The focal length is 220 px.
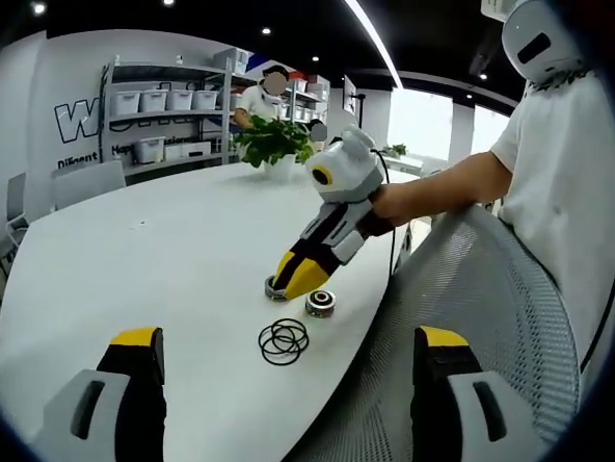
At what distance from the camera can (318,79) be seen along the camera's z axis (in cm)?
421.6

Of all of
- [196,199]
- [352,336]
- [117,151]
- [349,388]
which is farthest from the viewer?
[117,151]

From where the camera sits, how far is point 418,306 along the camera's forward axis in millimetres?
256

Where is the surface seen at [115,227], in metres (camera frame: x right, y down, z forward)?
(-0.552, -0.010, 0.457)

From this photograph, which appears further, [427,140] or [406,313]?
[427,140]

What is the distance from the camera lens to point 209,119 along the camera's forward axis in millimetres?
2667

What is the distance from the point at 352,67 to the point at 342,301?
5830 mm

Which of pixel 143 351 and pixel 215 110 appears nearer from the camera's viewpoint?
pixel 143 351

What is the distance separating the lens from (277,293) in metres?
0.30

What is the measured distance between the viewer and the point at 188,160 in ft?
7.19

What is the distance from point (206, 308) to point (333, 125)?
6.20 metres

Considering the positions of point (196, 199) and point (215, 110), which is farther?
point (215, 110)

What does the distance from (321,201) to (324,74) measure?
561.2 centimetres

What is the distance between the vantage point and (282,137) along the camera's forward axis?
0.88 meters

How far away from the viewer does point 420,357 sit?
0.08 m

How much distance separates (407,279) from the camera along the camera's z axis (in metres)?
0.34

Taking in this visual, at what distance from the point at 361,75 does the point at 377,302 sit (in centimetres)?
639.5

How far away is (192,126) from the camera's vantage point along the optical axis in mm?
2557

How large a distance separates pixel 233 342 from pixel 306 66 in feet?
18.21

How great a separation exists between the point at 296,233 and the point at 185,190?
0.58m

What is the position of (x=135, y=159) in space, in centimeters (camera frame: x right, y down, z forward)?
(-197.9, -82.9, 187.4)

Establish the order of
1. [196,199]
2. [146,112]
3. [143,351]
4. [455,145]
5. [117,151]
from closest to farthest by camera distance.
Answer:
[143,351], [196,199], [146,112], [117,151], [455,145]

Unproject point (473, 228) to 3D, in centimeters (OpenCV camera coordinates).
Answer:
(23.0, -0.3, 24.2)
